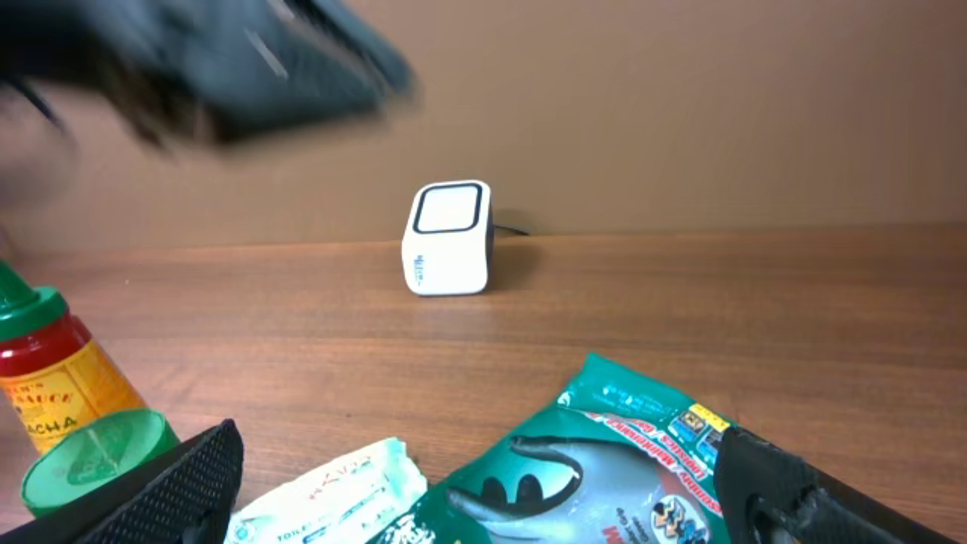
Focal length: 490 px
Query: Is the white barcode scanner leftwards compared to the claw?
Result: yep
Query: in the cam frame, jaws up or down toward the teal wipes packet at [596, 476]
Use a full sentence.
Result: From the wrist cam's viewpoint, getting the tool on the teal wipes packet at [596, 476] means going down.
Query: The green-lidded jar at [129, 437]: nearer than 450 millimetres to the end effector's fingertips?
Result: yep
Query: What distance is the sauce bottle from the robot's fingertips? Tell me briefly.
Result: Distance from the fingertips to the sauce bottle: 292 millimetres.
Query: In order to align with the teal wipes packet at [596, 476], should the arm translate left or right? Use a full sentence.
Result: To center on the teal wipes packet at [596, 476], the arm must translate right.
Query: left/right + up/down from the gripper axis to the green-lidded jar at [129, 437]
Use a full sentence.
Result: To line the gripper up with the green-lidded jar at [129, 437] in its own frame, it should move 187 millimetres left and 118 millimetres down.
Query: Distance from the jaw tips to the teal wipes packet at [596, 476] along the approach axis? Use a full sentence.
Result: The forward distance from the fingertips along the approach axis to the teal wipes packet at [596, 476] is 123 millimetres.
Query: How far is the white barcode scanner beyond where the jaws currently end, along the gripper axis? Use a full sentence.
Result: Along the tool axis, the white barcode scanner sits beyond the tool tip by 398 millimetres.
